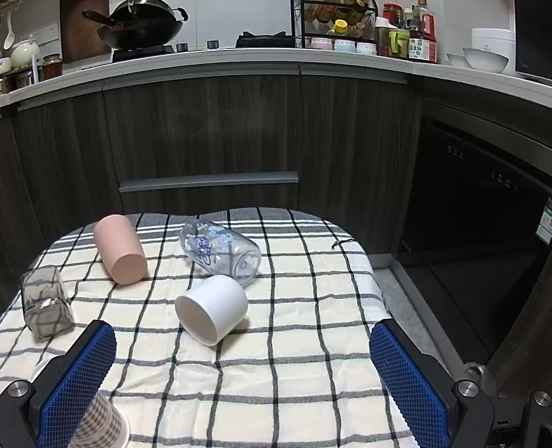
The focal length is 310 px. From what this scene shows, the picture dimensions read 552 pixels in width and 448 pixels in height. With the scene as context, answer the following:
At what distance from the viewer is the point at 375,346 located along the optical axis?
0.10 metres

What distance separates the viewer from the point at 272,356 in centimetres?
32.5

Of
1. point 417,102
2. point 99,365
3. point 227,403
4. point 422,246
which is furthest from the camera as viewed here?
point 422,246

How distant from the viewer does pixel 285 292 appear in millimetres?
425

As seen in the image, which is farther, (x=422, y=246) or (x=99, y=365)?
(x=422, y=246)

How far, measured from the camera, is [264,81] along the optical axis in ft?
2.76

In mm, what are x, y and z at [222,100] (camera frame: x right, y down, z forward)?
(-149, -364, 854)

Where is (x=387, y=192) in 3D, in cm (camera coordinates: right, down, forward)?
(40.5, -11.5, 107.0)

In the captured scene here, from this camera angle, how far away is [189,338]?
344 mm

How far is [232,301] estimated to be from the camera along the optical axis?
0.34 meters

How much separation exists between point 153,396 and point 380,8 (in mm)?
1577

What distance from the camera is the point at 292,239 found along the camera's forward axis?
1.782ft

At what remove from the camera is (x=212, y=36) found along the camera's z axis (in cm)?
123.5

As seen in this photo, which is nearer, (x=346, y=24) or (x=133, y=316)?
(x=133, y=316)

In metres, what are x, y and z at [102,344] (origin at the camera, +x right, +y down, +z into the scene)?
(-0.058, 0.041, 0.088)

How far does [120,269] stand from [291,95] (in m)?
0.71

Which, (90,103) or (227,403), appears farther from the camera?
(90,103)

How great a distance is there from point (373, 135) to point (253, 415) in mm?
916

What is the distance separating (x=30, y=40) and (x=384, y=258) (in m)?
1.90

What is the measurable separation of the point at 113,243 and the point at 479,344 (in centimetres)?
87.5

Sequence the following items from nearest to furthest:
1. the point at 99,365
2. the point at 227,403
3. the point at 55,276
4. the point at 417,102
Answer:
the point at 99,365 → the point at 227,403 → the point at 55,276 → the point at 417,102

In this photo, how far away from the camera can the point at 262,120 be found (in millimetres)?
901

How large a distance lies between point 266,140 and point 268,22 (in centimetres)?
74.9
